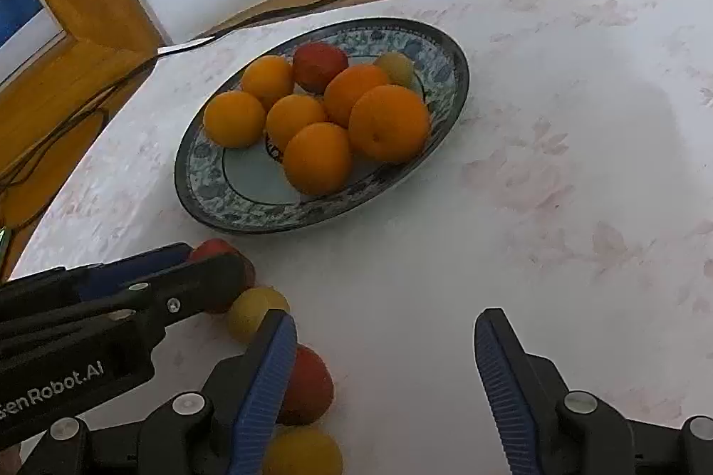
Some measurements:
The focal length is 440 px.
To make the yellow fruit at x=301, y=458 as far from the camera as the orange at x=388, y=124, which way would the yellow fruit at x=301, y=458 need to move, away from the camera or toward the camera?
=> away from the camera
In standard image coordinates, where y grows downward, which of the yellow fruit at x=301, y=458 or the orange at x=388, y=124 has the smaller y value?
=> the orange
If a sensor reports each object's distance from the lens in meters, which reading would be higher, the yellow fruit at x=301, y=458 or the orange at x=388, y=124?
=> the orange
